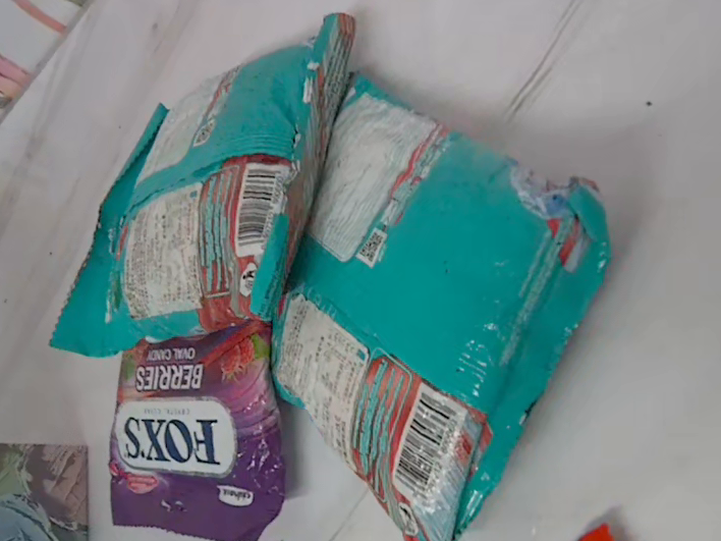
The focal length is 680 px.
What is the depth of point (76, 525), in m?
0.42
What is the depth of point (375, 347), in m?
0.23
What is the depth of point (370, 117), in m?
0.27
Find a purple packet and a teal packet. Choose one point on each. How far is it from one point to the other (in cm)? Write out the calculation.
Purple packet: pixel (197, 425), depth ≈ 31.3 cm
Teal packet: pixel (454, 255), depth ≈ 21.0 cm
Gap across the image ≈ 12.6 cm
Depth gap = 31.3 - 21.0 = 10.3 cm
Distance = sqrt(gap across the image^2 + depth gap^2) = sqrt(12.6^2 + 10.3^2) = 16.3 cm
